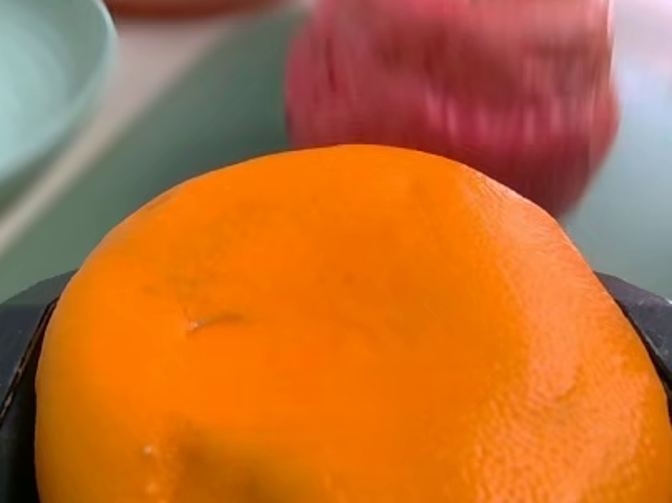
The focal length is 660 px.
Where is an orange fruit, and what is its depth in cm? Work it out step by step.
Pixel: (344, 389)
Edge pixels: (37, 384), (659, 384)
Size in the image = 659 - 37 = 622 px
Physical size ≈ 6.0 cm
Distance = focal length · physical size / size in the image = 660 · 6.0 / 622 = 6.4 cm
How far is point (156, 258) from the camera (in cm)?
6.8
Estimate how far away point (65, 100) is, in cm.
21.3
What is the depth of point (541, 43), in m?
0.131
